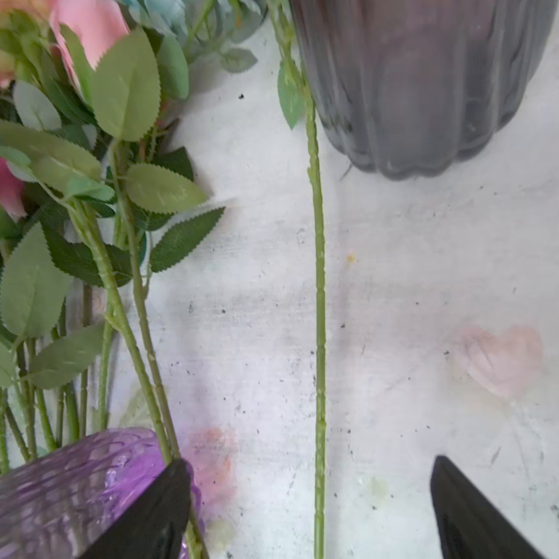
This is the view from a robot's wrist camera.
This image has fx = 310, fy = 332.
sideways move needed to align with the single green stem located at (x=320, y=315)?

0.2 in right

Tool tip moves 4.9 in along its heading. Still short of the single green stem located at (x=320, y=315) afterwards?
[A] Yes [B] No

[B] No

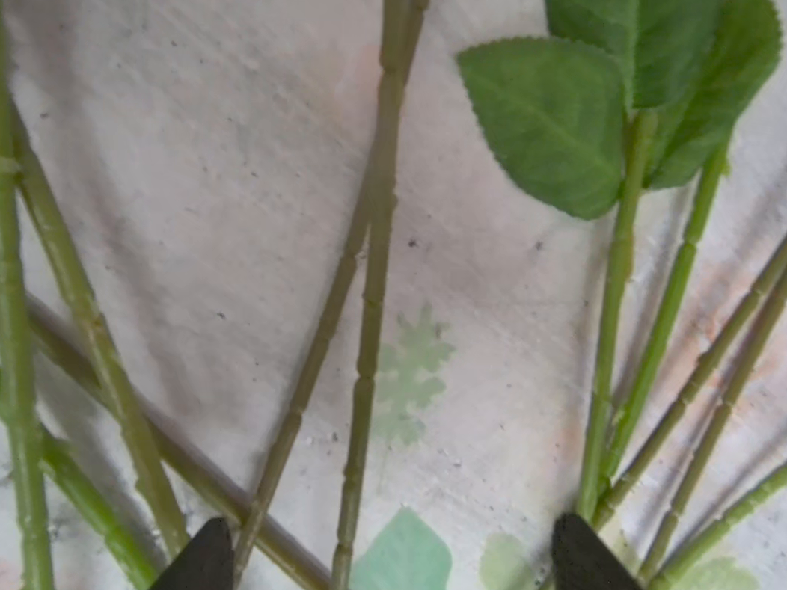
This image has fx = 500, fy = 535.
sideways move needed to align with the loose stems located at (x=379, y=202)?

0.2 in left

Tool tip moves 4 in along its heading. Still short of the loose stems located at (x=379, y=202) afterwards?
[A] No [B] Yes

[A] No

